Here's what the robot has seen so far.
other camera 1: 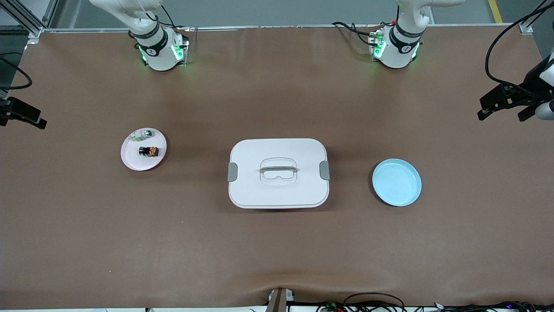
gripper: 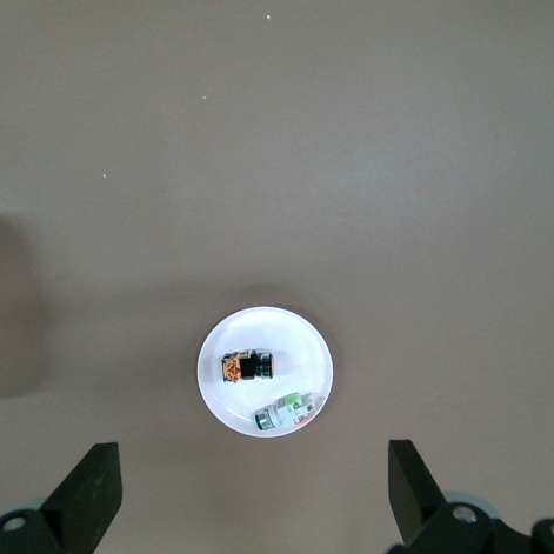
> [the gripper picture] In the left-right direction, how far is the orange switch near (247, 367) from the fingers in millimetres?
left: 33 mm
